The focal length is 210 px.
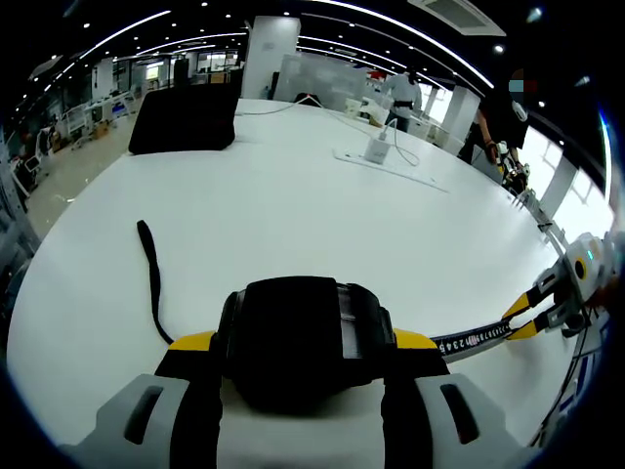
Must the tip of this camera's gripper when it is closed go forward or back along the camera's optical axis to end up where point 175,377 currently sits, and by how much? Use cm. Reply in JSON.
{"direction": "back", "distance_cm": 6.1}

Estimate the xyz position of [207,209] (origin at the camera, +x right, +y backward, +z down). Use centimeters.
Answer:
(-11.7, -22.3, -3.3)

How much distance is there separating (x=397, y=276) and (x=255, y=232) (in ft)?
0.525

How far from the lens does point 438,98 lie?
406.3cm

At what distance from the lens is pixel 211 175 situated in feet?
0.898

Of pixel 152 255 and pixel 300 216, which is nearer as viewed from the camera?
pixel 152 255

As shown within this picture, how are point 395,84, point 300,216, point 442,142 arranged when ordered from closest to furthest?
point 300,216 < point 395,84 < point 442,142

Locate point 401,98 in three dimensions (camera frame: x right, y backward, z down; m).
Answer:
(1.345, -2.181, -1.966)

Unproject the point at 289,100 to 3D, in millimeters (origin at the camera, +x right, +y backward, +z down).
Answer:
(-88, -902, -719)

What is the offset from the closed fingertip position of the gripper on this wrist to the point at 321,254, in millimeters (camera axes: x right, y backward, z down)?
(12, -92, -42)

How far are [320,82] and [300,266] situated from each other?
41.61 inches

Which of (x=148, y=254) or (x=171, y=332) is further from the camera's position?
(x=148, y=254)

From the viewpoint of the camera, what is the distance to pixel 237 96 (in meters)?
0.316

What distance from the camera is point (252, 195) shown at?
25.5 centimetres

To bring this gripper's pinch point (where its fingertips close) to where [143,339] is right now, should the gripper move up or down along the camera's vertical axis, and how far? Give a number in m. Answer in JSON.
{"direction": "down", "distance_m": 0.023}

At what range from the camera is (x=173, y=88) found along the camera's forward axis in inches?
10.62

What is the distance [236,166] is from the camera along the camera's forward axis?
30.2cm

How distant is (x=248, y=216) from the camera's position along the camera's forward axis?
0.227m

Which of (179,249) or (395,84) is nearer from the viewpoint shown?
(179,249)

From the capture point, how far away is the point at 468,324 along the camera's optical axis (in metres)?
0.169

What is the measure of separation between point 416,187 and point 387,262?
0.857 ft

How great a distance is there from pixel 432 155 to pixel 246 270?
2.738 feet

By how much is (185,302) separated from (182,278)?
0.95 inches

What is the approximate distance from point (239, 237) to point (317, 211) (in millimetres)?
103

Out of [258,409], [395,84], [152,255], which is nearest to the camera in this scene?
[258,409]

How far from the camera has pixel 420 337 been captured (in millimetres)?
84

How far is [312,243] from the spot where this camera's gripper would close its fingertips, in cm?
11.3
